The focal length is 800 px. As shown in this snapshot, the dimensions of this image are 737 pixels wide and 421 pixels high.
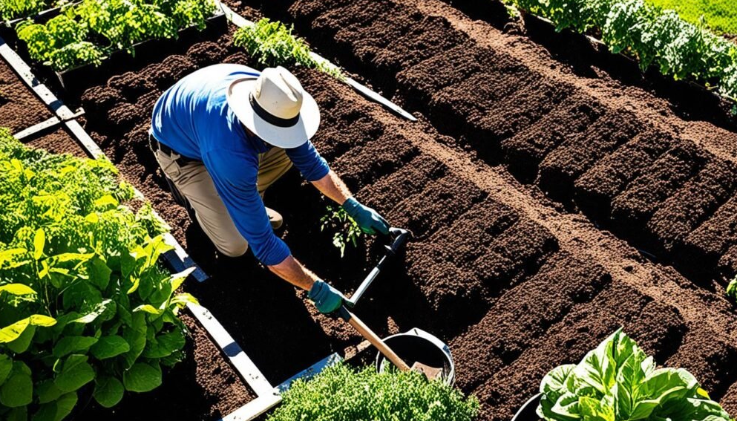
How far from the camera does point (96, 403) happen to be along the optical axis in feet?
15.8

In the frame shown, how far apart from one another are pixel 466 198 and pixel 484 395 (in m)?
1.56

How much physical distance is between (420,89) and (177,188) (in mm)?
2296

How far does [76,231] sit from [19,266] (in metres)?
0.37

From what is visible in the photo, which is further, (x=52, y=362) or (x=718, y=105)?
(x=718, y=105)

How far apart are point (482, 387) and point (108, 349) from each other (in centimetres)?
225

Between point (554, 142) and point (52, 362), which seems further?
point (554, 142)

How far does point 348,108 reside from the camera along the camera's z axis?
6685 mm

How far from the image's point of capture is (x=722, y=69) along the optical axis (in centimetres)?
654

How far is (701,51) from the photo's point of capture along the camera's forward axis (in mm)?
6507

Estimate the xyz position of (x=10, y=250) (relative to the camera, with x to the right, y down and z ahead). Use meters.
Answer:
(-1.78, 0.20, 3.97)

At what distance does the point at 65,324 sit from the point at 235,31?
428 cm

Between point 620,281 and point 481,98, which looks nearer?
point 620,281

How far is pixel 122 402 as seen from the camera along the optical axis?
4882 mm

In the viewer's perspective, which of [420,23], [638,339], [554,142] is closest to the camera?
[638,339]

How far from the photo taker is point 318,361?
17.2 feet

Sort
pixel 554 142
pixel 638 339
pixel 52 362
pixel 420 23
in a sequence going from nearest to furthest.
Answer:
1. pixel 52 362
2. pixel 638 339
3. pixel 554 142
4. pixel 420 23

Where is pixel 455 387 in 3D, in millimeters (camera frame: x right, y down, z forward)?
(545, 1108, 5004)

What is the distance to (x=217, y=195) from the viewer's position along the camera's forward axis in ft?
19.0

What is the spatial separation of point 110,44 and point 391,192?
323 centimetres

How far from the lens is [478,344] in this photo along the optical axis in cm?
517

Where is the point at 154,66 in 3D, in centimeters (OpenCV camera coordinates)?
(-193, -130, 722)

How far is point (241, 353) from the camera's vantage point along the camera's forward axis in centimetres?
519
